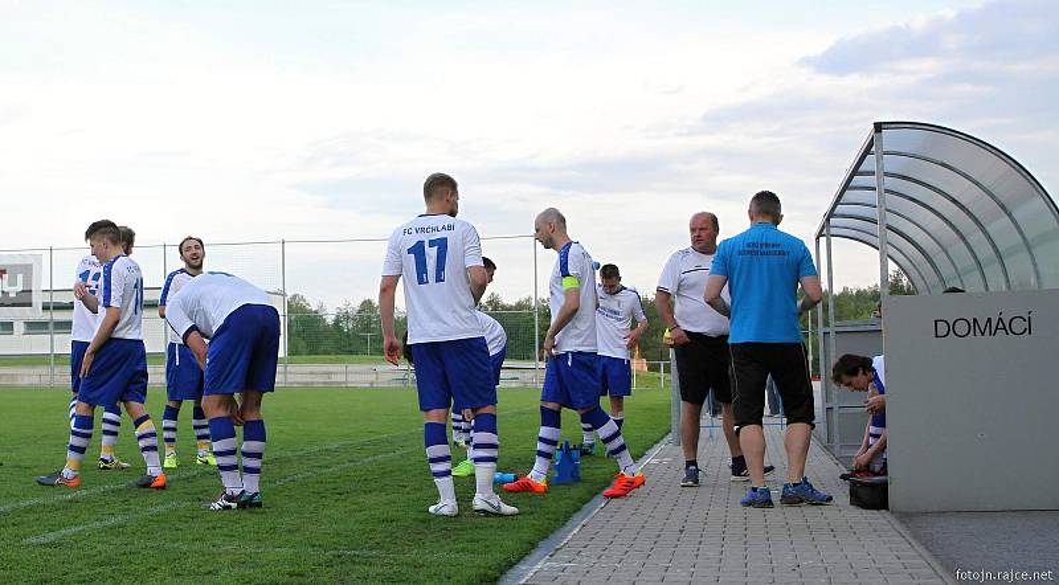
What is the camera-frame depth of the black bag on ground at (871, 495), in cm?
764.1
